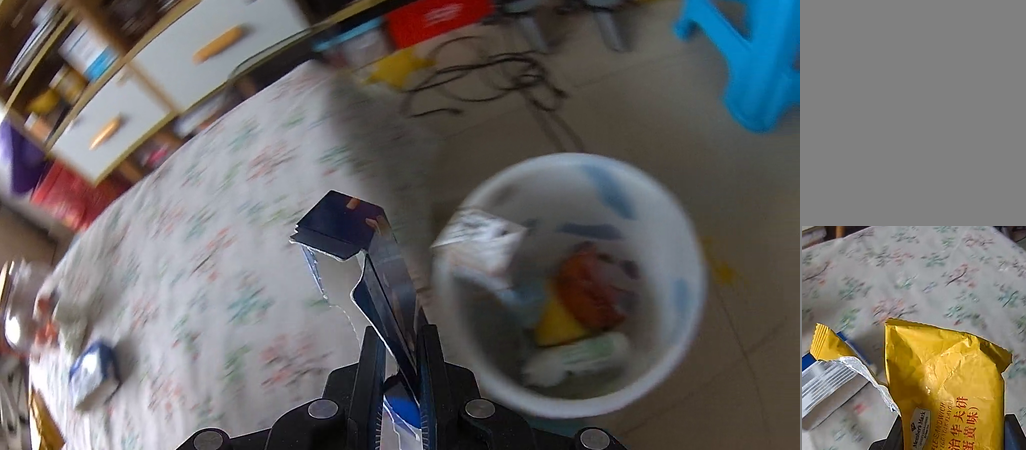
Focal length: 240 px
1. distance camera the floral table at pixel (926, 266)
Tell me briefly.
Its depth is about 33.5 cm.
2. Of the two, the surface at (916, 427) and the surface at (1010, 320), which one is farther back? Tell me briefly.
The surface at (1010, 320) is the farther one.
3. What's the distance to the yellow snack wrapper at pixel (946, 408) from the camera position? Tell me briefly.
That's 8.8 cm.
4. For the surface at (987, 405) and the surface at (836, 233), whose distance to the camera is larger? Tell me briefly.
The more distant is the surface at (836, 233).
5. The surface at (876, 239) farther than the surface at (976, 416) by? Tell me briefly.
The gap is 29.4 cm.
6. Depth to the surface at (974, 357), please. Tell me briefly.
9.4 cm or so.
